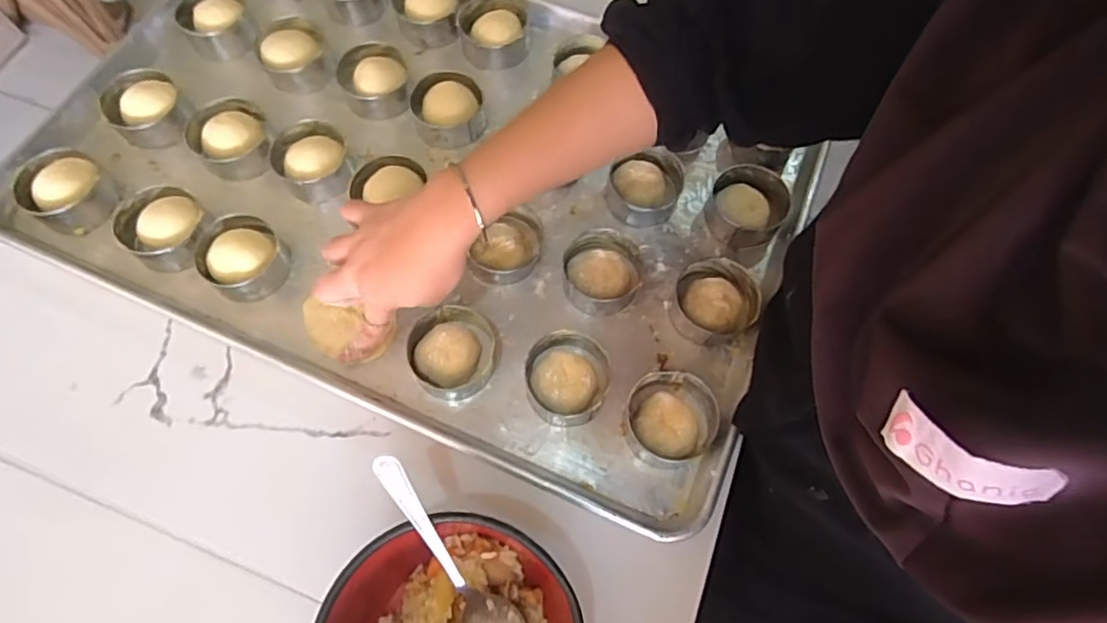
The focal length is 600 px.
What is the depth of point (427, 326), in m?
0.429
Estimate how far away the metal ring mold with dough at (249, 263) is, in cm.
46.8
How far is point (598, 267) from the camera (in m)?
0.454
